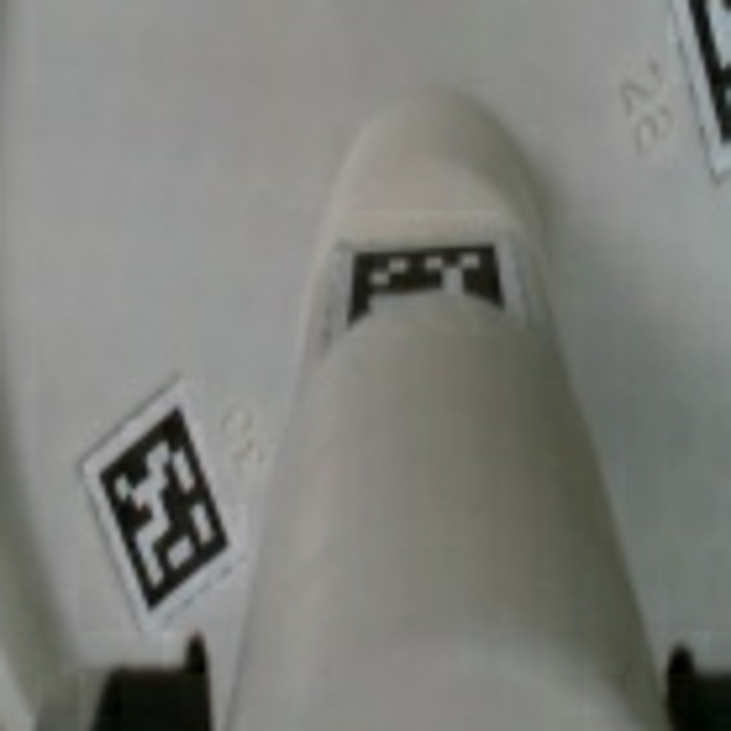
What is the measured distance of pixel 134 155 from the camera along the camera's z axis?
160mm

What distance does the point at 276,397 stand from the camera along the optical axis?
0.169 meters

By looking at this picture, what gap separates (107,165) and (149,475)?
38mm

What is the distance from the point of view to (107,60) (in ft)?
0.512

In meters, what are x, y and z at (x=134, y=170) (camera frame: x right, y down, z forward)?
(-0.045, -0.021, 0.161)

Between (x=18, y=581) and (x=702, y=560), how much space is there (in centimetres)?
14.3

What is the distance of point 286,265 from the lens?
0.162 m

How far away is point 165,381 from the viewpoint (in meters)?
0.171

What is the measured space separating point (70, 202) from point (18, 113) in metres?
0.013

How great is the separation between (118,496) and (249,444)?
30 mm

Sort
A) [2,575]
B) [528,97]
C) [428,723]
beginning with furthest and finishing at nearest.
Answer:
[2,575]
[528,97]
[428,723]

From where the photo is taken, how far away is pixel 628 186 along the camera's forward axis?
0.153 m

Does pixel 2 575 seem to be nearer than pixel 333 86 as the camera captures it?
No

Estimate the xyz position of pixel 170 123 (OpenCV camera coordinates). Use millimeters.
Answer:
(-37, -26, 158)

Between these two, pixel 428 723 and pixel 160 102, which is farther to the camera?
pixel 160 102

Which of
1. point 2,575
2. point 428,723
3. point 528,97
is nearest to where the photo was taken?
point 428,723

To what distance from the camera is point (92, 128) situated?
0.159 metres

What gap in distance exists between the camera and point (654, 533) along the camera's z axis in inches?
6.63

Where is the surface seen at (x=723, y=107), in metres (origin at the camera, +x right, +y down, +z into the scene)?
(0.065, -0.026, 0.148)

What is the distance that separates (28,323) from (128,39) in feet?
0.134

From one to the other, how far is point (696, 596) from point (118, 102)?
0.128 meters

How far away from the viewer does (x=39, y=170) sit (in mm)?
162
